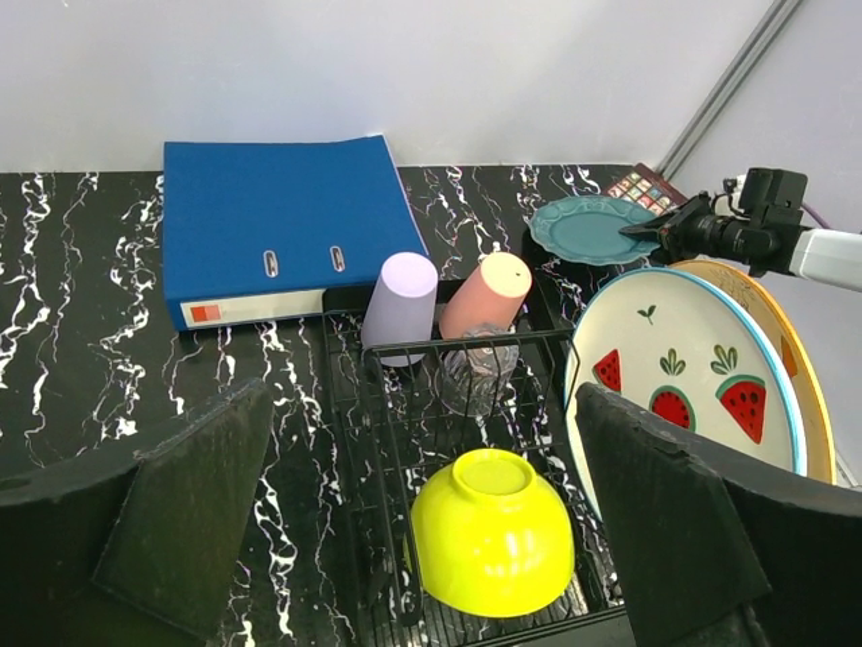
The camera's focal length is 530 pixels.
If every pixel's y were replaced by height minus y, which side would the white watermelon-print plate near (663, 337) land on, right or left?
Right.

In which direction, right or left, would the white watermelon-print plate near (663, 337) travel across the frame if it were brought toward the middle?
Left.

